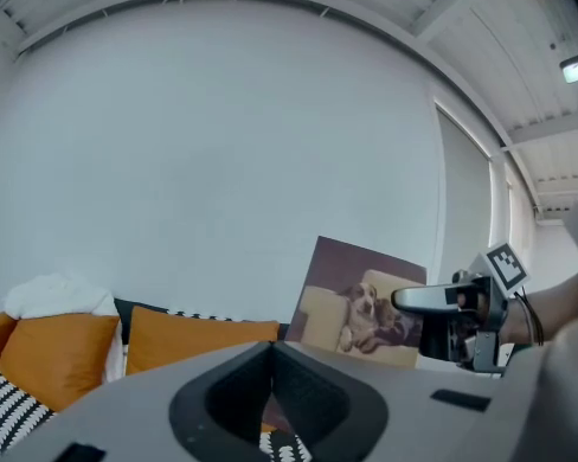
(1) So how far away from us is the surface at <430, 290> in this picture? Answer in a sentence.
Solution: The surface at <430, 290> lies at roughly 17.3cm from the camera.
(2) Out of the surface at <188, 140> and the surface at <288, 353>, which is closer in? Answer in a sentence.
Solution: Comparing how far the surface at <188, 140> and the surface at <288, 353> are from the camera, the nearer is the surface at <288, 353>.
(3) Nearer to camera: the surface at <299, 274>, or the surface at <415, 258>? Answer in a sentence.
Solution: Checking the surface at <299, 274> against the surface at <415, 258>, the one with less depth is the surface at <299, 274>.
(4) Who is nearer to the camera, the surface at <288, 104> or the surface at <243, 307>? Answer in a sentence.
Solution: The nearer to the camera, of the surface at <288, 104> and the surface at <243, 307>, is the surface at <243, 307>.
